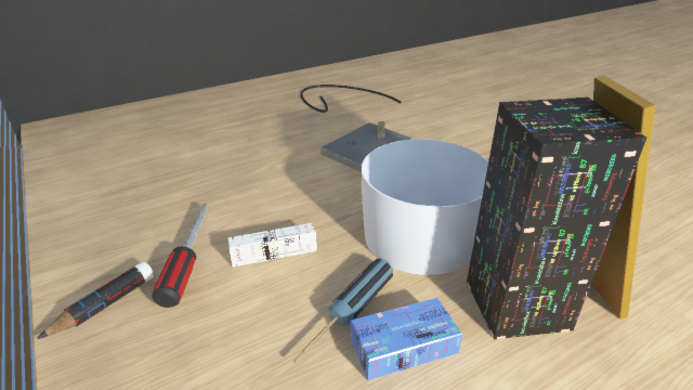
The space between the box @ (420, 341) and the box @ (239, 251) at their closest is 109 mm.
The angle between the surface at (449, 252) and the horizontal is 86°.
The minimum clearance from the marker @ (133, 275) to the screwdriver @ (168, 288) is 10 mm.
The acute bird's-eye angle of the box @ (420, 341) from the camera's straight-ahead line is 72°.
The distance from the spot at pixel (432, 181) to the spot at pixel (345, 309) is 191 mm.
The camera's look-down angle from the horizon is 33°.
